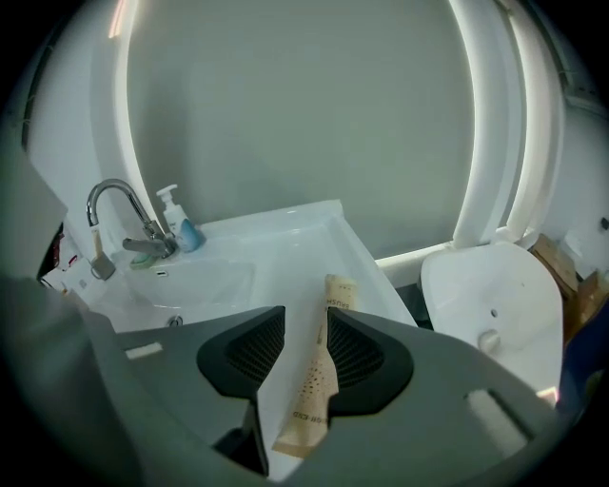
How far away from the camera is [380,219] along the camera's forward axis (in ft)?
1.823

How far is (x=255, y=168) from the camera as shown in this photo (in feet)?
1.391

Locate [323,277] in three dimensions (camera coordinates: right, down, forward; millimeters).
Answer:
(31, 68, 246)

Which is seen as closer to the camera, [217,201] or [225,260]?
[225,260]

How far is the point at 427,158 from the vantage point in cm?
42.5

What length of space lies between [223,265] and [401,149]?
26.00 inches

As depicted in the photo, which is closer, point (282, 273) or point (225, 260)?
point (282, 273)

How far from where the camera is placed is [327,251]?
0.954 feet

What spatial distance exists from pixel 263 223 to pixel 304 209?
0.109 meters

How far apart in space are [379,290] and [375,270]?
1.38 inches

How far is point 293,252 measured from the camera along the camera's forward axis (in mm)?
301

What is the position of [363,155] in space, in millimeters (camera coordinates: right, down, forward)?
(193, -280, 424)

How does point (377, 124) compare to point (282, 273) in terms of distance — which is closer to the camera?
point (282, 273)

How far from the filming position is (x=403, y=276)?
0.564 metres

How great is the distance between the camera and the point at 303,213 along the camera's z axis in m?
0.358

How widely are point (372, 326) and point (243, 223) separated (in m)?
0.362

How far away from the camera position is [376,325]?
64mm

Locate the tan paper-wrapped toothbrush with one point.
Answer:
[317,386]
